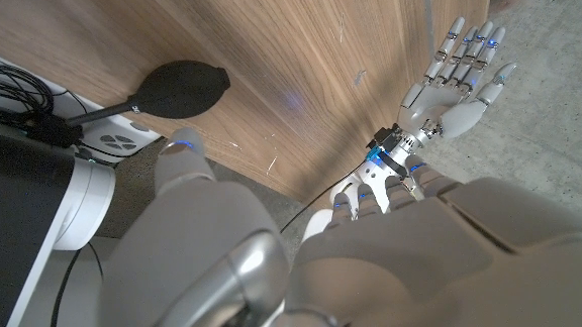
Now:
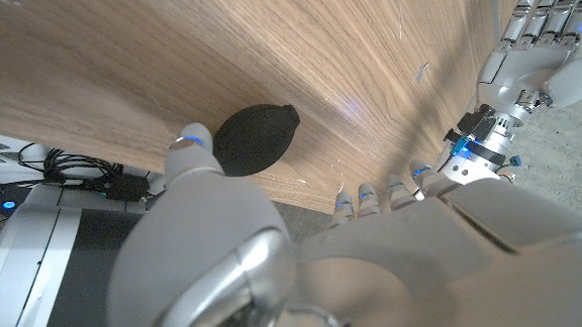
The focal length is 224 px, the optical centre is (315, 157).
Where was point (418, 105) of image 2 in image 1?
[355, 105]
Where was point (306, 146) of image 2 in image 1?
[241, 114]
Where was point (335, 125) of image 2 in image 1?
[272, 102]
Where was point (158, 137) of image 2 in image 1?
[89, 66]
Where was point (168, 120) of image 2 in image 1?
[101, 52]
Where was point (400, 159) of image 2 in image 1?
[334, 150]
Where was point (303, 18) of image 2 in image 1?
out of view
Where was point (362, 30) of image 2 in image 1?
[304, 25]
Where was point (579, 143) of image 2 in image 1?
[481, 168]
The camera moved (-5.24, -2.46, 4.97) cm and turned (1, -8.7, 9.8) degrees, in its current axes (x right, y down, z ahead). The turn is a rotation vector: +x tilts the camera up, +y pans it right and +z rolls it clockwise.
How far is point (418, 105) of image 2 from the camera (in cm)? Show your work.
Match in image 1: (355, 105)
Lens distortion: small
Without the rotation = (355, 105) rotated by (-1, 8.7, -9.8) degrees = (381, 98)
Parallax in x = 381 - 418 = -37 px
Pixels from centre = 381 - 315 = 66 px
Depth = (focal length * move right - pixels from centre * move ahead) / parallax = (224 * (-5.24) - 66 * 4.97) / (-37) = (-1173.76 - 328.02) / (-37) = -1501.78 / (-37) = 40.6 cm
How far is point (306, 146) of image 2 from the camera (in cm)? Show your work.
Match in image 1: (241, 114)
Lens distortion: small
Without the rotation = (241, 114) rotated by (-1, 8.7, -9.8) degrees = (272, 129)
Parallax in x = 272 - 306 = -34 px
Pixels from centre = 272 - 315 = -43 px
Depth = (focal length * move right - pixels from centre * move ahead) / parallax = (224 * (-5.24) - (-43) * 4.97) / (-34) = (-1173.76 - (-213.71)) / (-34) = -960.05 / (-34) = 28.2 cm
